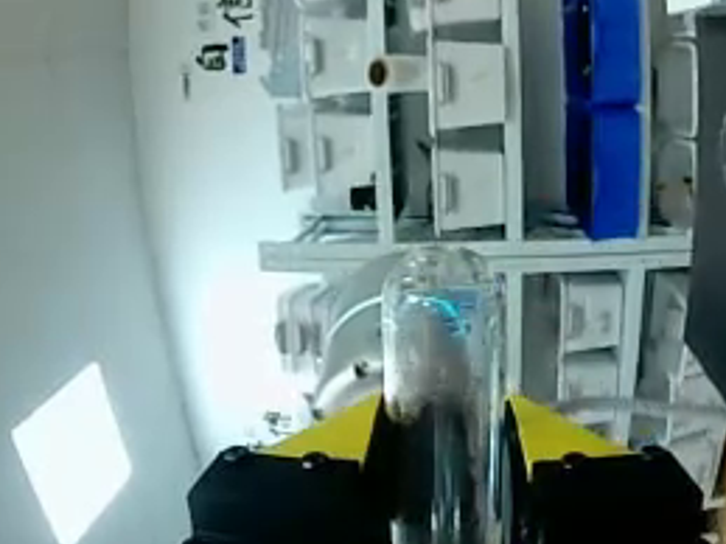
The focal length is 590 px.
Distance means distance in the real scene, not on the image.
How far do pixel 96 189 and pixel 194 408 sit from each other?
50.93 inches

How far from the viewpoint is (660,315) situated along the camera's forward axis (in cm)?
205.0

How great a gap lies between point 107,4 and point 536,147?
197.0cm

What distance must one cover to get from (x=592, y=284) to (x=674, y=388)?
50.6cm

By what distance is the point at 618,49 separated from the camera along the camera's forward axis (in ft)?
5.07

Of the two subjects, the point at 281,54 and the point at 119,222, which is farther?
the point at 119,222

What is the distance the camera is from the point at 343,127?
195.6 centimetres

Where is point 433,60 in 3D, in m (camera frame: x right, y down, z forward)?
(0.197, -0.615, 1.638)

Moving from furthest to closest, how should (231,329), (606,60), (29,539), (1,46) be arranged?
(231,329), (29,539), (1,46), (606,60)

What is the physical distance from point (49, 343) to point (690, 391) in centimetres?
241.0

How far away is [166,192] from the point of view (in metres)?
2.66

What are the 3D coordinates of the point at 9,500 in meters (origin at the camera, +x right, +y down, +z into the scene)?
(-1.313, 0.873, 1.780)

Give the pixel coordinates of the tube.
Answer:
(438, 332)

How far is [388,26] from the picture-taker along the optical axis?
1.84m

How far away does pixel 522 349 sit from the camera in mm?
2472

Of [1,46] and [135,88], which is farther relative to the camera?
[135,88]

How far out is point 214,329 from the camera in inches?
112.37

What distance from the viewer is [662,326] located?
6.687 feet
